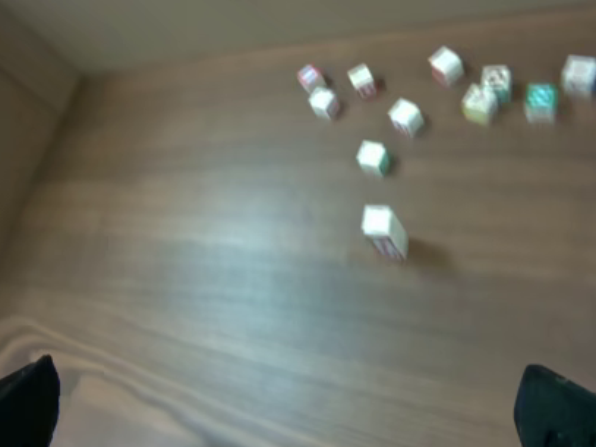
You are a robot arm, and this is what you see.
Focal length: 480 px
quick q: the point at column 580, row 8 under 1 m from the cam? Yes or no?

Yes

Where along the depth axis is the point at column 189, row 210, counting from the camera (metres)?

0.78 m

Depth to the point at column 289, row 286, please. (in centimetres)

65 cm

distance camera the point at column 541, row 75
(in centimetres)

62 cm

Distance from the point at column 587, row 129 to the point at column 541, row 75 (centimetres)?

10 cm

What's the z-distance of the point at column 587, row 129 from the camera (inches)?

23 in

